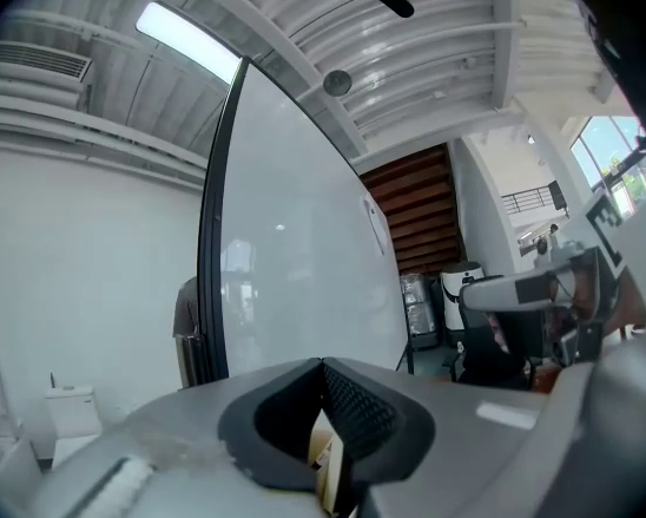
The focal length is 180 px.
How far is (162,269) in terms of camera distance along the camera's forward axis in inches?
48.74

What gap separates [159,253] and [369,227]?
1.728 metres

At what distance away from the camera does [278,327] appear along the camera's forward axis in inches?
8.22

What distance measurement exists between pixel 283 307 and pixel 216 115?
1.913 m

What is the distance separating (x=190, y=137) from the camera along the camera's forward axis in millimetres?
1323

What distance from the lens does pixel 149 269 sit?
44.83 inches

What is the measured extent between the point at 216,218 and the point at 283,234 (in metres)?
0.108

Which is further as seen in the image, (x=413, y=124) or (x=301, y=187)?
(x=413, y=124)

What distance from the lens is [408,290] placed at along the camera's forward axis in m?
2.369

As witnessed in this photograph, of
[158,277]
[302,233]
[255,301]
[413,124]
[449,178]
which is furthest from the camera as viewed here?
[449,178]

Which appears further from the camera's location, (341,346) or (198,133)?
(198,133)

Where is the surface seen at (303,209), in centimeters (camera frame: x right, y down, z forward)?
(-3.6, -9.3, 32.6)

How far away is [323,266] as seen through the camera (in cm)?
34.5

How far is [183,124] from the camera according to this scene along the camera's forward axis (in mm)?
1168

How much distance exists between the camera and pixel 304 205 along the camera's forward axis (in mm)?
331

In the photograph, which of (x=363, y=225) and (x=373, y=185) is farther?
(x=373, y=185)

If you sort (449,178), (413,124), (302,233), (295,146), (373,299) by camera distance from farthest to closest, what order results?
(449,178) → (413,124) → (373,299) → (295,146) → (302,233)

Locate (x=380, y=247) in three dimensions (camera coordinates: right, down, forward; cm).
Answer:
(26.7, -5.6, 81.4)

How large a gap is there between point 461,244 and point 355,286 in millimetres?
3080

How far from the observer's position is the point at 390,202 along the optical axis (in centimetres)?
230.0

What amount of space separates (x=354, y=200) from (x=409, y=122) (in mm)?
1662

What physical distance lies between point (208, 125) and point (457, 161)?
281.8 cm

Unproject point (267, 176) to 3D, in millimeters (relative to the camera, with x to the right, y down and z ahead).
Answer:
(-85, -128, 253)
